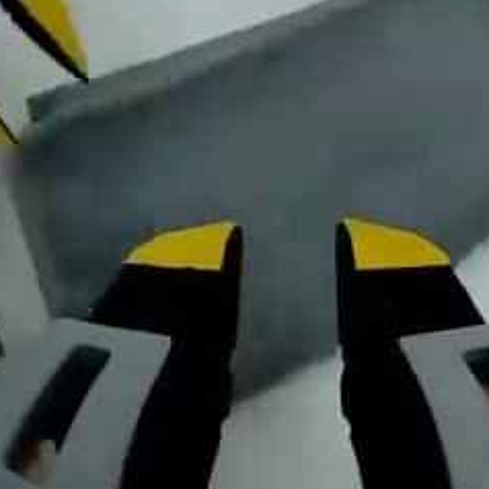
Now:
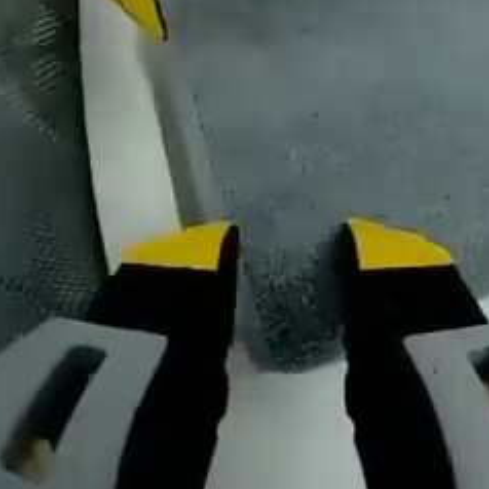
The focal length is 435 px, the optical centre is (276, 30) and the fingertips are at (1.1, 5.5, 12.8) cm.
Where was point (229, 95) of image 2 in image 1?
[78, 222]
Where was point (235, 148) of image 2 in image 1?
[75, 264]
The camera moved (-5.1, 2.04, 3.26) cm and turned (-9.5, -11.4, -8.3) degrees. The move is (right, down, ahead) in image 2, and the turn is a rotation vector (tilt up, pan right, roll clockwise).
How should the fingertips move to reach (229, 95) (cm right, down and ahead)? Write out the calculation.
In image 1: (78, 222)
Lens distortion: too large to triangulate
Depth by eye ~ 16.8 cm
Right of the camera = (x - centre x) * depth / focal length = (229 - 276) * 16.8 / 435 = -1.8 cm
Down from the camera = (y - centre y) * depth / focal length = (95 - 30) * 16.8 / 435 = 2.5 cm
Offset = (right, down, depth) - fingertips = (-1.8, 2.5, 16.8) - (1.1, 5.5, 12.8) = (-2.9, -3.0, 4.0) cm
Between the fingers? no
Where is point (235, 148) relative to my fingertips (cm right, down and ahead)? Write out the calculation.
In image 1: (75, 264)
Lens distortion: too large to triangulate
Depth by eye ~ 15.4 cm
Right of the camera = (x - centre x) * depth / focal length = (235 - 276) * 15.4 / 435 = -1.5 cm
Down from the camera = (y - centre y) * depth / focal length = (148 - 30) * 15.4 / 435 = 4.2 cm
Offset = (right, down, depth) - fingertips = (-1.5, 4.2, 15.4) - (1.1, 5.5, 12.8) = (-2.6, -1.3, 2.6) cm
Between the fingers? no
